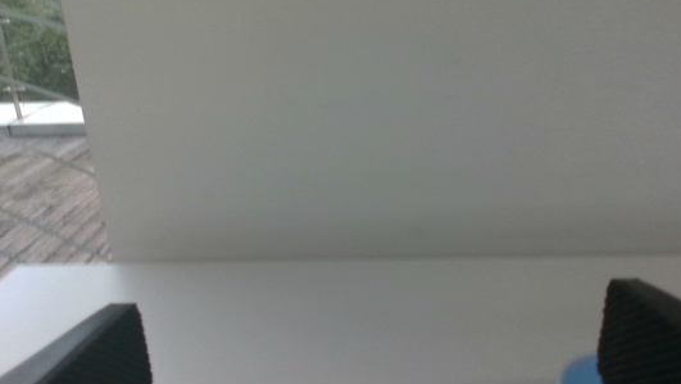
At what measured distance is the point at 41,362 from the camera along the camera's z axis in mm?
92

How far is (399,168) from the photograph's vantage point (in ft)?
2.056

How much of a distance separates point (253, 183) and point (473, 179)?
0.791 ft

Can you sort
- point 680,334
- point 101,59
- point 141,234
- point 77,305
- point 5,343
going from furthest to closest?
point 141,234, point 101,59, point 77,305, point 5,343, point 680,334

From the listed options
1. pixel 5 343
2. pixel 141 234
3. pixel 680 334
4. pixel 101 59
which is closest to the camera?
pixel 680 334

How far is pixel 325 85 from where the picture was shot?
1.964 feet

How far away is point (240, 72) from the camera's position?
599 mm

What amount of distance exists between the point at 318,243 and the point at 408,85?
205 millimetres

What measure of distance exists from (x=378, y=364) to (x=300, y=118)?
27.7 cm

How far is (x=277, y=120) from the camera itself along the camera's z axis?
0.615m

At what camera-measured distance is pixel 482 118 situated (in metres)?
0.601

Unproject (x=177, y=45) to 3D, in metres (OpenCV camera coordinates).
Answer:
(-0.164, -0.148, 0.593)

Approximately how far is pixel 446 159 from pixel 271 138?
0.622 feet

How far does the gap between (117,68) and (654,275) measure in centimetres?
57.5

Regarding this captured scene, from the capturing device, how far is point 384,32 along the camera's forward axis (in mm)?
576

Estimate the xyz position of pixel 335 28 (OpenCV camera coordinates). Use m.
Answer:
(-0.005, -0.162, 0.578)

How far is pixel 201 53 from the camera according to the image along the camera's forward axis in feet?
1.949

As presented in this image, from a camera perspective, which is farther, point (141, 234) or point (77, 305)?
point (141, 234)

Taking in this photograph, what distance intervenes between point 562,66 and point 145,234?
485mm

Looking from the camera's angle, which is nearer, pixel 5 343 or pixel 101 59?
pixel 5 343

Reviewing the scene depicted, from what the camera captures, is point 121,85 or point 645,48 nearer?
point 645,48

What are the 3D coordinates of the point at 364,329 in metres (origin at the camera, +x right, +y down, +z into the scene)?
(0.021, 0.117, 0.492)

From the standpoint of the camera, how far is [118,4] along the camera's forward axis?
58.2 cm
